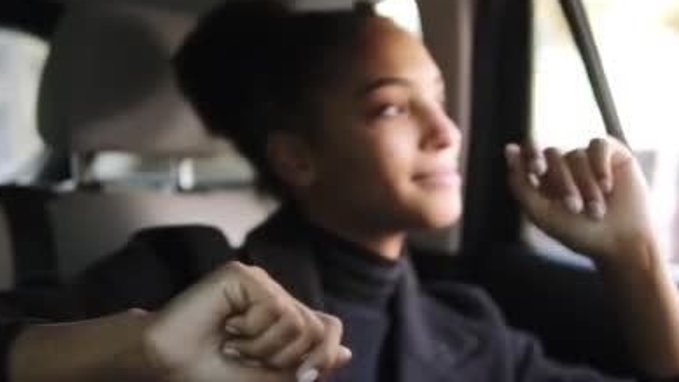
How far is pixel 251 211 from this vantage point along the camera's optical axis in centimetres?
189

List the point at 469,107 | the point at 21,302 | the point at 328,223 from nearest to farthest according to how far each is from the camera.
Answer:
the point at 21,302, the point at 328,223, the point at 469,107

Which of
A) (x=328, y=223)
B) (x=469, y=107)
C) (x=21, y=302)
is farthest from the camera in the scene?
(x=469, y=107)

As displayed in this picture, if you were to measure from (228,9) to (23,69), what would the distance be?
0.72 meters

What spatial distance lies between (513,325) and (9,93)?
105cm

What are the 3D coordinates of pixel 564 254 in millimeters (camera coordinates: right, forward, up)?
(321, 1658, -91)

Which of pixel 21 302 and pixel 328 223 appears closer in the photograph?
pixel 21 302

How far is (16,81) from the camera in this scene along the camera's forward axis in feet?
7.13

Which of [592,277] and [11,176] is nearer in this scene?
[592,277]

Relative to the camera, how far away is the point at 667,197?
141 cm

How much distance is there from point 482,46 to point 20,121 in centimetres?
87

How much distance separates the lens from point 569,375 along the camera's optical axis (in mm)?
1414

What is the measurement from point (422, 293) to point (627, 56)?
419 mm

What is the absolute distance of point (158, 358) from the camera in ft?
2.98

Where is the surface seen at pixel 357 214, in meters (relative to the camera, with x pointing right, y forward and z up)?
(0.02, 1.33, -0.03)

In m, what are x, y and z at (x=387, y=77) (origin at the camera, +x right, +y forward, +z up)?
(0.06, 1.35, 0.13)

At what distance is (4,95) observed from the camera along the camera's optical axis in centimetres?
216

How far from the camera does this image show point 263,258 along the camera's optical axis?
1.29 metres

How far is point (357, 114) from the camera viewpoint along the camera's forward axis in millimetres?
1339

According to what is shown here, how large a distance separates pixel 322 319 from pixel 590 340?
29.3 inches

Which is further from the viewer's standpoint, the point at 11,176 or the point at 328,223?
the point at 11,176

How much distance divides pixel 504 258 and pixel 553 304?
0.19 meters

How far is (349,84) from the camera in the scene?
136cm
